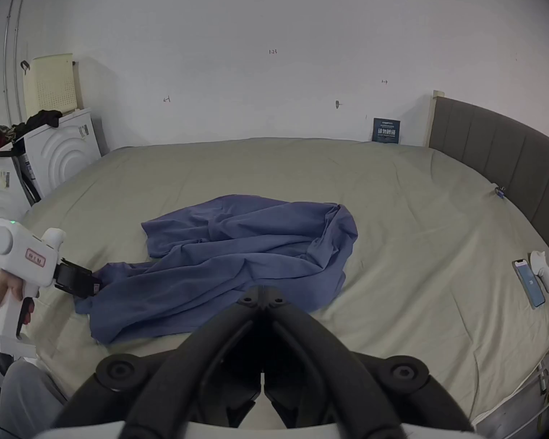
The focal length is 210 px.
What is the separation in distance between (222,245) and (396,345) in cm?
31.5

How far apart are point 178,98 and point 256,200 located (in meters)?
0.953

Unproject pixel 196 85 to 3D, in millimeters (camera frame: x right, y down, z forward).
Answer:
(-430, -736, 918)

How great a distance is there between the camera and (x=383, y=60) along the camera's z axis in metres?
0.773

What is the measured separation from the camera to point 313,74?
0.869m

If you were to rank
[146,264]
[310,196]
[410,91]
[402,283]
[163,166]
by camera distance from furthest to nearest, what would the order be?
[410,91]
[163,166]
[310,196]
[146,264]
[402,283]

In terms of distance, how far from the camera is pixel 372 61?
78.8 cm

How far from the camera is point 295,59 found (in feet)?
2.709

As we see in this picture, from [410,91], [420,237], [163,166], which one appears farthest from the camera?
[410,91]

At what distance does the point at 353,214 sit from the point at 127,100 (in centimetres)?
145.5

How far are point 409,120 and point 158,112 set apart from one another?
60.31 inches

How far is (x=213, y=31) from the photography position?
734 mm

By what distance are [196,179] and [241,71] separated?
2.281 ft

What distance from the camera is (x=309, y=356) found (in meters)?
0.060

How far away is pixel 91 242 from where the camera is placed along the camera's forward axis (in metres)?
0.368

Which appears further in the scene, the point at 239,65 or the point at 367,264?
the point at 239,65

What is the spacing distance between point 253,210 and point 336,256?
229 mm

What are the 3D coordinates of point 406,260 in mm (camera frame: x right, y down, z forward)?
(249, 82, 335)

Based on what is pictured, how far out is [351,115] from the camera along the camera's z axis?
979 mm

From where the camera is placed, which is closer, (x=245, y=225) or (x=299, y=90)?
(x=245, y=225)

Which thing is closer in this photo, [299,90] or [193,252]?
[193,252]

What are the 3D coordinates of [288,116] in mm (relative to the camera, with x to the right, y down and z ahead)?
(82, -549, 1010)

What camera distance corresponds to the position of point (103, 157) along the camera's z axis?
910 mm
